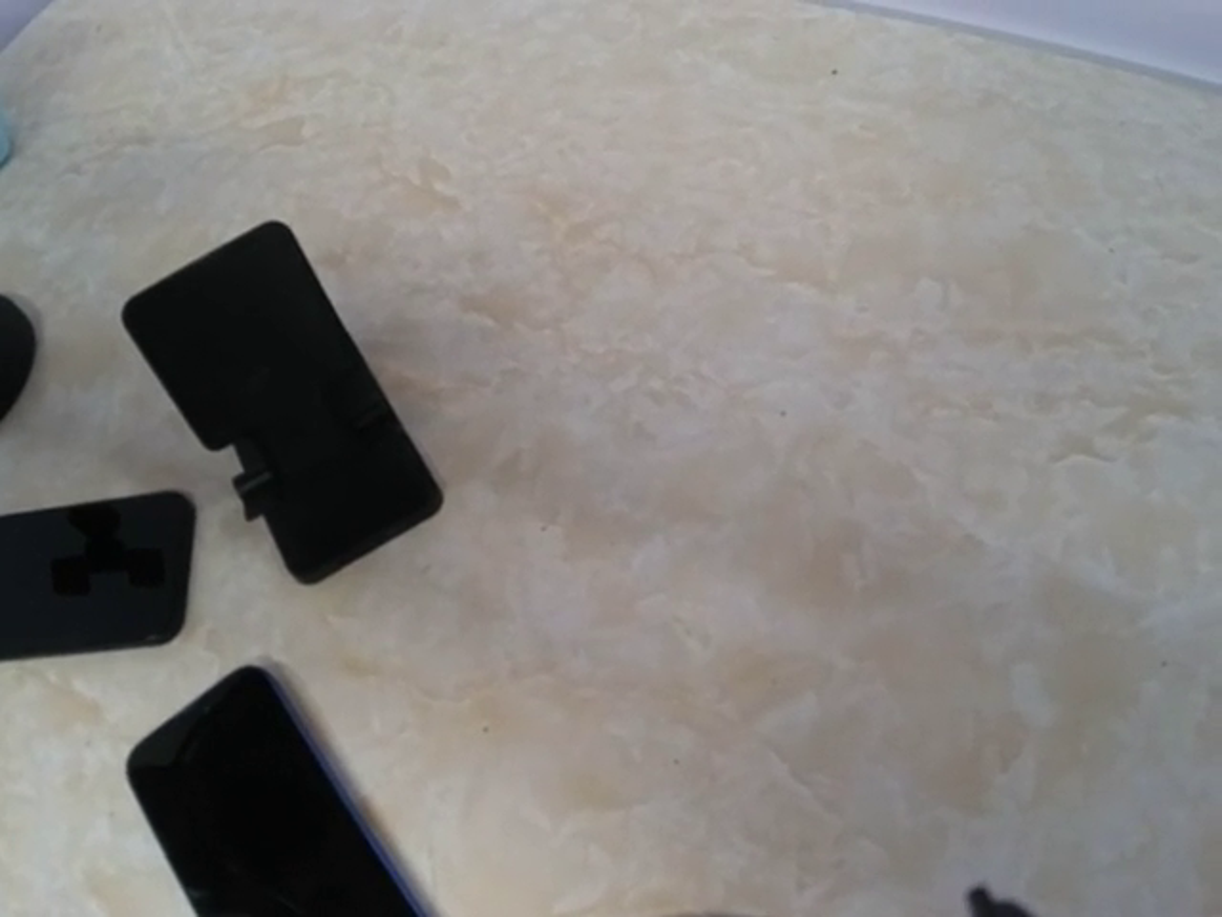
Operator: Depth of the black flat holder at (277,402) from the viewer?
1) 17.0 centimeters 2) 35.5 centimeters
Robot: 2)
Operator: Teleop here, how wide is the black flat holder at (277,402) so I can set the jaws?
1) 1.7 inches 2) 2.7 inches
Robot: 2)
